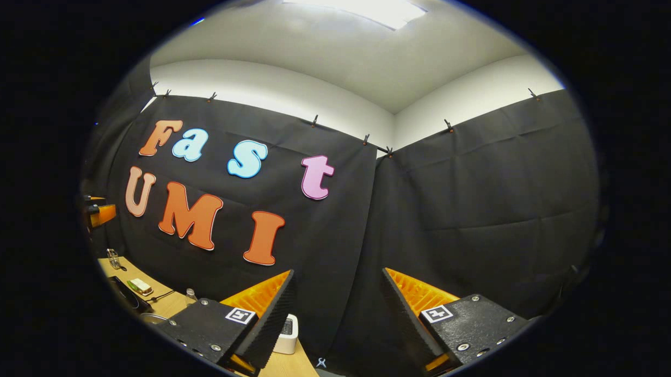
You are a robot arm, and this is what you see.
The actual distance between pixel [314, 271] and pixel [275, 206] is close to 15.2 inches.
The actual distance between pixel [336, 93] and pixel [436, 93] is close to 52.9 inches.
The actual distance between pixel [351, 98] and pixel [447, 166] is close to 81.5 inches.
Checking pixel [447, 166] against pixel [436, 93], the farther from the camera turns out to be pixel [436, 93].
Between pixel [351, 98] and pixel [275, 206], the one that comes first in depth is pixel [275, 206].
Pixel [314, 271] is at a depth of 28.5 inches.
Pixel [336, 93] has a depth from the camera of 82.2 inches.
